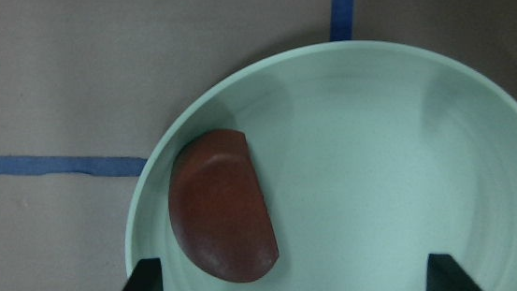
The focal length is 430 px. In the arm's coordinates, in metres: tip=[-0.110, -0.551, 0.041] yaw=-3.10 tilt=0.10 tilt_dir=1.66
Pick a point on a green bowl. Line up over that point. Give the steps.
Green bowl: at (393, 155)
Where the gripper would land: (283, 208)
Gap right in the image ≈ 0.052 m
Gap up in the image ≈ 0.026 m
Image right, in the arm's axes = (cos(yaw), sin(yaw)) = (cos(-3.10), sin(-3.10)) = (-0.999, -0.042)
Image up, in the arm's axes = (-sin(yaw), cos(yaw)) = (0.042, -0.999)
Move = gap right × image right + gap up × image up = 0.052 × (-0.999, -0.042) + 0.026 × (0.042, -0.999) = (-0.051, -0.028) m
Goal = tip + move = (-0.110, -0.551) + (-0.051, -0.028) = (-0.161, -0.579) m
Distance to move = √((-0.051)² + (-0.028)²) = 0.058 m
Lined up before the move (within 0.02 m)? 0.058 ≥ 0.02, so no
